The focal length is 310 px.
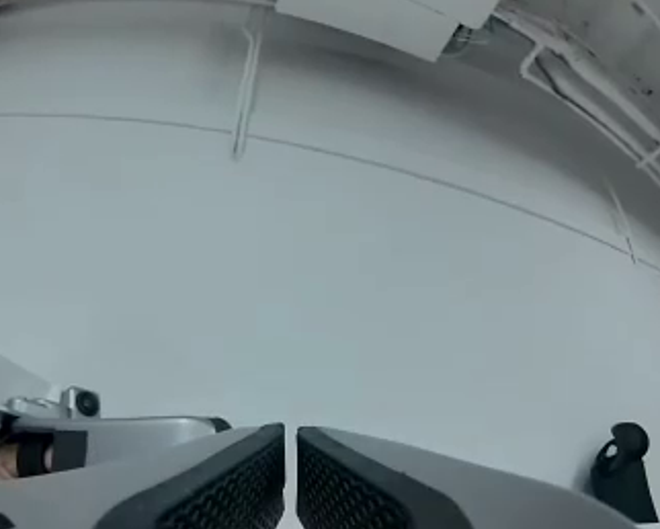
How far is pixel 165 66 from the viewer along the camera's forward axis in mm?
1112

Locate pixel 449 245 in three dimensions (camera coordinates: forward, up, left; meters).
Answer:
(1.159, 0.075, -0.457)

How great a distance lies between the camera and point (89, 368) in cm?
61.7

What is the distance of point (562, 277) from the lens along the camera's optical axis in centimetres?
135.8

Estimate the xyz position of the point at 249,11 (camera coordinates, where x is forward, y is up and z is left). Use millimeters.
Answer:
(1386, 1390, 402)

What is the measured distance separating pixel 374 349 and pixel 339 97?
1.130 m

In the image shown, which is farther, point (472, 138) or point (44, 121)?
point (472, 138)

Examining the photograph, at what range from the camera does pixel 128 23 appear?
117.7 centimetres

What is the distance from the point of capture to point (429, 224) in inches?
45.94

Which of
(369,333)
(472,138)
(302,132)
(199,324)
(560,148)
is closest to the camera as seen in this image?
(199,324)

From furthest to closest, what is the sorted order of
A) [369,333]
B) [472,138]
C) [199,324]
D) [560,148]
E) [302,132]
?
1. [560,148]
2. [472,138]
3. [302,132]
4. [369,333]
5. [199,324]

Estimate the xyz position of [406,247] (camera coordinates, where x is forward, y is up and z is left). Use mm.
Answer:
(1080, 61, -269)

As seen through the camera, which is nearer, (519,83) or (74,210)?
(74,210)

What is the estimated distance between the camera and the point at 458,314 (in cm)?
103.3

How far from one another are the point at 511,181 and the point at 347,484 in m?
1.813

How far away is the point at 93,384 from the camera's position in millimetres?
605

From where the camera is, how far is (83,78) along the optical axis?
0.969 m

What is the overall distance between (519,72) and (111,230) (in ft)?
8.972

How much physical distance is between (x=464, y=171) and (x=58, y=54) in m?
2.038

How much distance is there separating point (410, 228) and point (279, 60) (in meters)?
1.041

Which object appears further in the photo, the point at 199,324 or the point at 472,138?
the point at 472,138

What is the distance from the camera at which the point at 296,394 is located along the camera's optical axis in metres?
0.753

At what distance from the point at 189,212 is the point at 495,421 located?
1.186 metres
